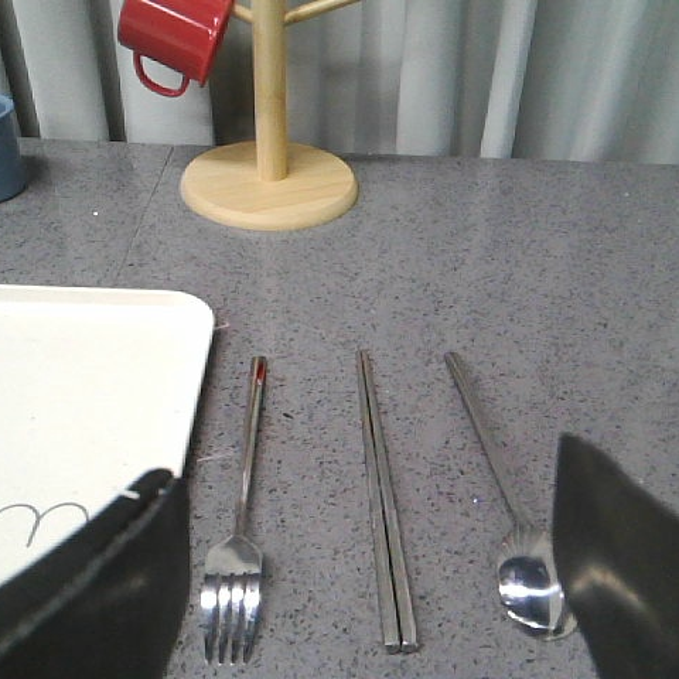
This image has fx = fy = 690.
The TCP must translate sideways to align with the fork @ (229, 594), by 0.059 metres left.
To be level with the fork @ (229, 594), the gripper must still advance 0.136 metres.
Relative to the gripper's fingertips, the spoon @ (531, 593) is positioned 0.069 metres right, 0.146 metres down and 0.147 metres forward.
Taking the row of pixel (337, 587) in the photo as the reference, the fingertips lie above it.
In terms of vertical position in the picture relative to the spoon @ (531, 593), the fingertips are further up.
